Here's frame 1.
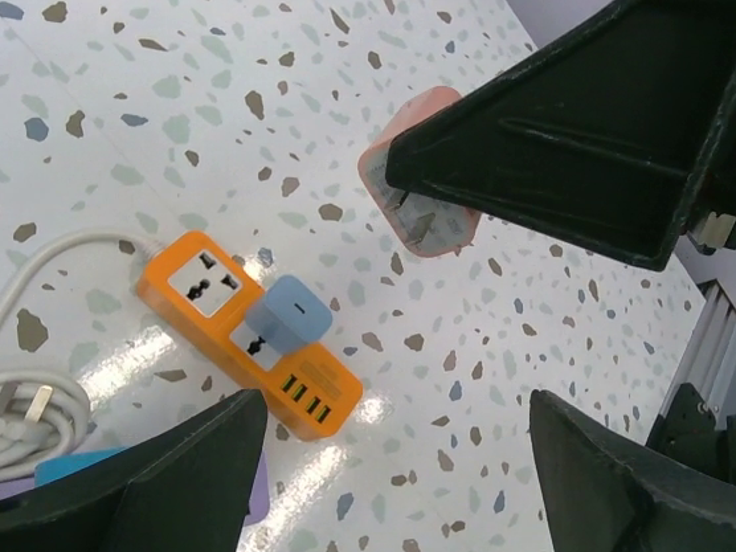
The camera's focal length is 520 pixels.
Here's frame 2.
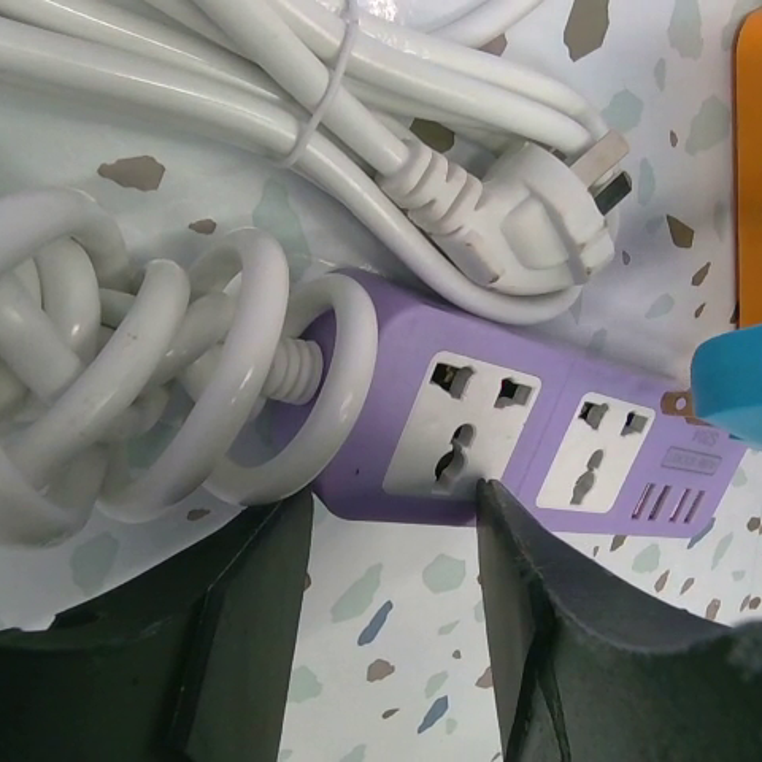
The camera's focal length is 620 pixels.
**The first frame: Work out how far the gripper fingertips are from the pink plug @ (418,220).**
57 millimeters

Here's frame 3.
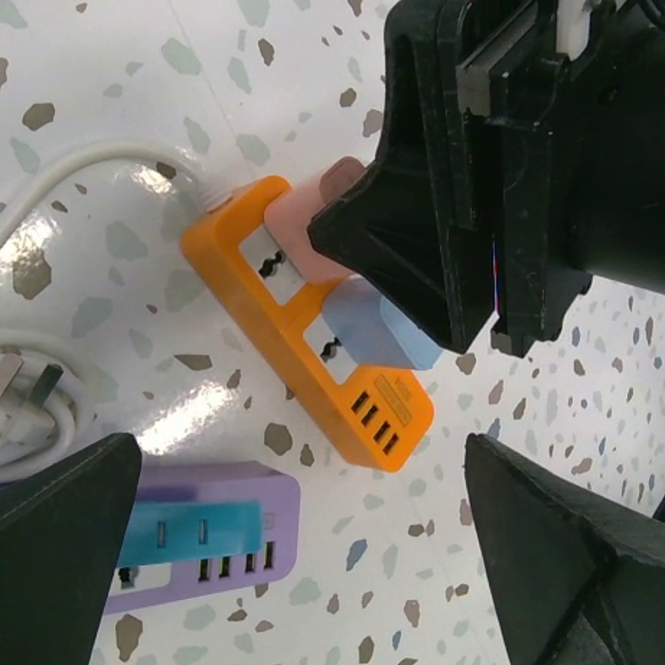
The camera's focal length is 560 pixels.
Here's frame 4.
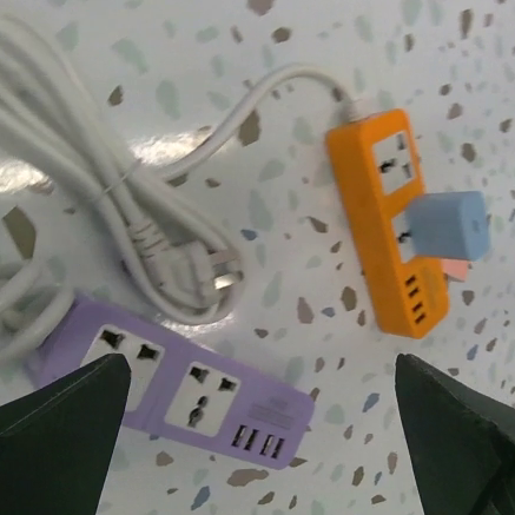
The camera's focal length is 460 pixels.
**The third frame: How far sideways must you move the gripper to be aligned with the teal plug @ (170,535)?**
Left by 39 millimeters

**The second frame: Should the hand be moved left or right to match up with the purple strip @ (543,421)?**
Right

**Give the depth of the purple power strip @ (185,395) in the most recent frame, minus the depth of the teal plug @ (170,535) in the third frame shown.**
67 millimeters

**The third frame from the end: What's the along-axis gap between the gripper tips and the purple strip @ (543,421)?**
14 millimeters

